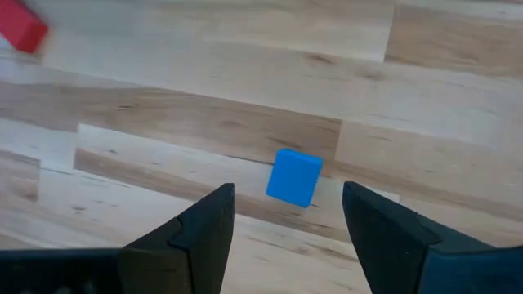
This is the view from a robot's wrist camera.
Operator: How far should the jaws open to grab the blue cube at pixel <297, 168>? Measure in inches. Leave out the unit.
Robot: 1.1
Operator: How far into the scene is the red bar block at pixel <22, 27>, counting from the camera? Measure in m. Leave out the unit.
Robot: 0.235
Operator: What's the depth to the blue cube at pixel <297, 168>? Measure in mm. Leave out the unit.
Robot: 172
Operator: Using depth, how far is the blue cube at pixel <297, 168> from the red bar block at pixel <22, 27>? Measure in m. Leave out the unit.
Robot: 0.275
